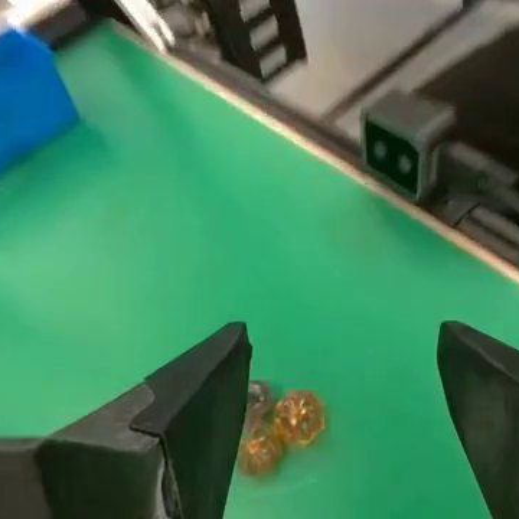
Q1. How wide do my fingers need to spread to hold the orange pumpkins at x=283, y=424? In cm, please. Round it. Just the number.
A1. 2

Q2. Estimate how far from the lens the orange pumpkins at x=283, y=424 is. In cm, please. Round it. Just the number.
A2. 21

